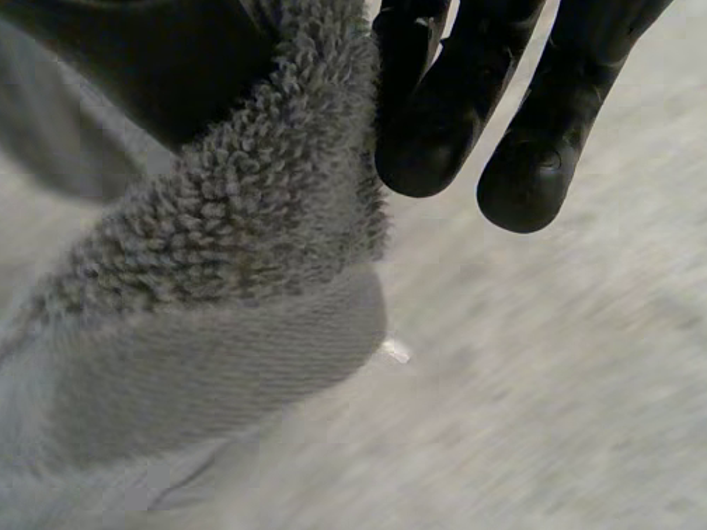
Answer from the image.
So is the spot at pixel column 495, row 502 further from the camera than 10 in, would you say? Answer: yes
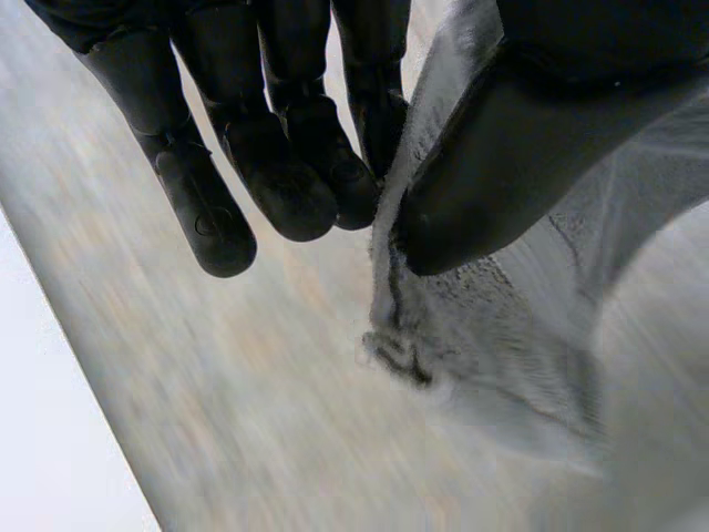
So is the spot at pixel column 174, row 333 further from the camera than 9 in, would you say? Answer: yes
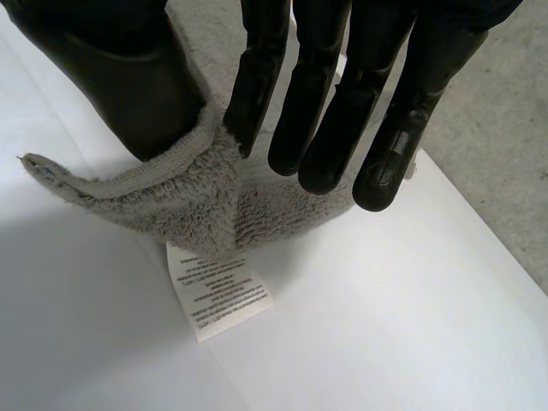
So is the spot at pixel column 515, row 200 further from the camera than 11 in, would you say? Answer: yes
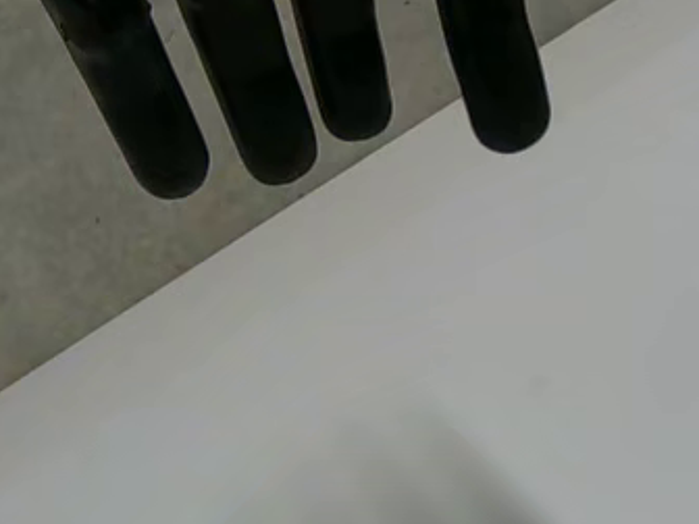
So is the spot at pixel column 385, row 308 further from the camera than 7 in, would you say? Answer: yes
